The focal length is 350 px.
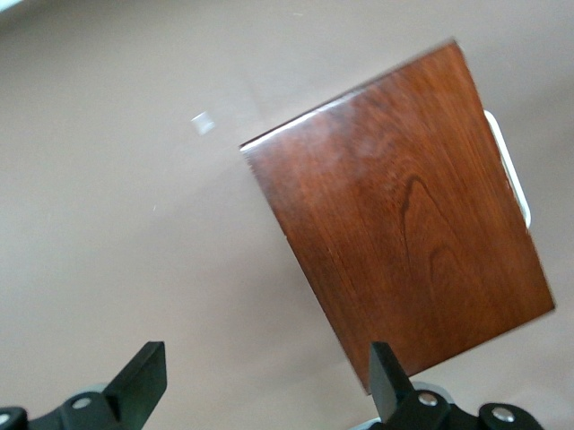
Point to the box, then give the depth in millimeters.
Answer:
(404, 206), 390 millimeters

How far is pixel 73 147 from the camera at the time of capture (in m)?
0.571

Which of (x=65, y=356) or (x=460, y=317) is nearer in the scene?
(x=460, y=317)

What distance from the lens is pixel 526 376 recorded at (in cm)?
66.5

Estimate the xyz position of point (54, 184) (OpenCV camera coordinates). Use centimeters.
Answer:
(-39.7, -5.9, 58.1)

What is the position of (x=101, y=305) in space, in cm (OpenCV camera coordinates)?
(-33.8, 15.7, 62.1)

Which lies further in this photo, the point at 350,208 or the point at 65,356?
the point at 65,356

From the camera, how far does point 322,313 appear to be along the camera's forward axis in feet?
2.076

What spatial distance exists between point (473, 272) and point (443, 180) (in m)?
0.117

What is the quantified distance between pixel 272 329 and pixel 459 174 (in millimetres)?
419

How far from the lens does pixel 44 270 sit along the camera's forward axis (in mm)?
607

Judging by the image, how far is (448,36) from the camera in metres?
0.553

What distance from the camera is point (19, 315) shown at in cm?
62.1

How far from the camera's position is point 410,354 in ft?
1.391

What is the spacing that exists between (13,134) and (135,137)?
0.658ft

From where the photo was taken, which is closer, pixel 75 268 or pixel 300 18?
pixel 300 18

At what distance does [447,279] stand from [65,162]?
0.608 meters

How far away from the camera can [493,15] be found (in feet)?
1.798

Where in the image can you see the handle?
(511,171)
